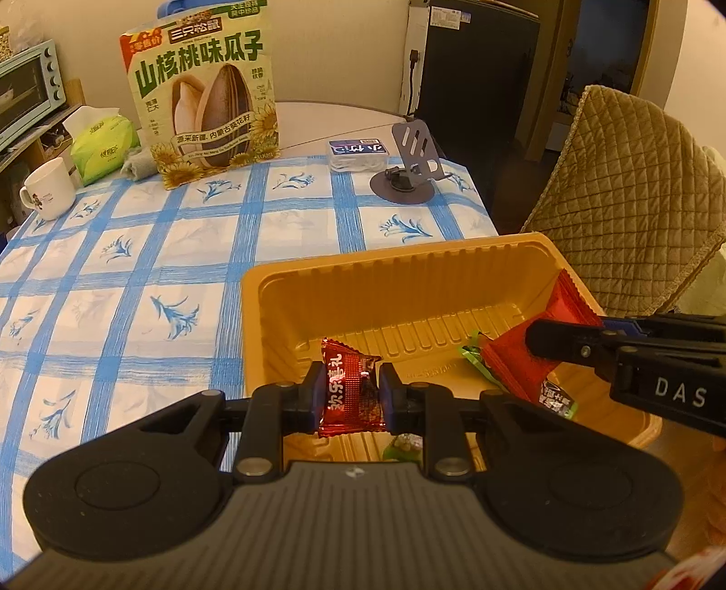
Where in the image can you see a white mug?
(48,189)

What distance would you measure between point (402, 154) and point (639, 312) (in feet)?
1.75

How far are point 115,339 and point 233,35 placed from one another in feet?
1.27

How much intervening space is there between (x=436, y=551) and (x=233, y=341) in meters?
0.27

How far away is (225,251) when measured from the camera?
0.35m

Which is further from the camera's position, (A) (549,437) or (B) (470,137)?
(B) (470,137)

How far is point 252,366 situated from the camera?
19.2cm

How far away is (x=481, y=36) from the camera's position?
0.62 m

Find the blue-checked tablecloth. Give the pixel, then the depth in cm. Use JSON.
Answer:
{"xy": [136, 272], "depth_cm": 32.7}

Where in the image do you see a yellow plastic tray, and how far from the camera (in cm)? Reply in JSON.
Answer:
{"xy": [363, 272], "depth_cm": 25.9}

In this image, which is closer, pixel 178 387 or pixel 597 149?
pixel 178 387

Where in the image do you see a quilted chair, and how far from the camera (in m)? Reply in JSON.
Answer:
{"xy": [635, 195], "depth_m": 0.466}

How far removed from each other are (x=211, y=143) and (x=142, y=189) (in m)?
0.14

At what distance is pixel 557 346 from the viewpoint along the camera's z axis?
144 millimetres

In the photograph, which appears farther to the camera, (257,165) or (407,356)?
(257,165)

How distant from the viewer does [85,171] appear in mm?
449

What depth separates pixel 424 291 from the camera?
11.20 inches

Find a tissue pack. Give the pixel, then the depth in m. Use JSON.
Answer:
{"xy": [102, 145], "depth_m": 0.451}

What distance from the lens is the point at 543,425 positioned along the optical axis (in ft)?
0.24

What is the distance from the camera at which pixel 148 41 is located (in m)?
0.27

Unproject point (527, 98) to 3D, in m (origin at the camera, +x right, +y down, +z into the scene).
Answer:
(1.397, -1.518, 2.153)

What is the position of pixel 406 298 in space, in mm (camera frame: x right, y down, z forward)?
(44, 10, 284)

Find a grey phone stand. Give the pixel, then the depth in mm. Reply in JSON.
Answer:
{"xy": [409, 168], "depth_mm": 390}
